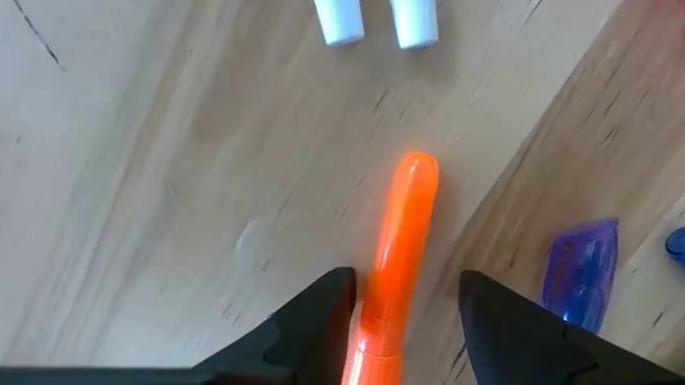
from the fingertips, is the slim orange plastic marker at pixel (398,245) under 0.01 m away No
